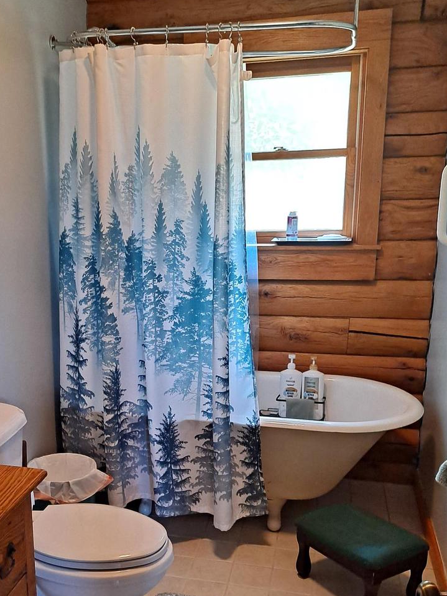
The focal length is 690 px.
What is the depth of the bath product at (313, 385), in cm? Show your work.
Opposite edges: (312, 358), (315, 420)
Real size: about 25.0 cm
Size in pixels = sqrt((315 - 312)^2 + (420 - 358)^2) = 62 px
Depth = focal length * real size / size in pixels = 690 * 25.0 / 62 = 278.2 cm
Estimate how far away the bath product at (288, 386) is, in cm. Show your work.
Opposite edges: (290, 354), (286, 416)
Real size: about 25.7 cm
Size in pixels = sqrt((290 - 286)^2 + (416 - 354)^2) = 62 px
Depth = focal length * real size / size in pixels = 690 * 25.7 / 62 = 286.0 cm
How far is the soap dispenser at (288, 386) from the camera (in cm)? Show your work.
Opposite edges: (290, 354), (285, 417)
Real size: about 25.8 cm
Size in pixels = sqrt((290 - 285)^2 + (417 - 354)^2) = 63 px
Depth = focal length * real size / size in pixels = 690 * 25.8 / 63 = 282.6 cm
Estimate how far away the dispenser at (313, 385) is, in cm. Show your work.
Opposite edges: (313, 358), (313, 419)
Real size: about 24.7 cm
Size in pixels = 419 - 358 = 61 px
Depth = focal length * real size / size in pixels = 690 * 24.7 / 61 = 279.4 cm
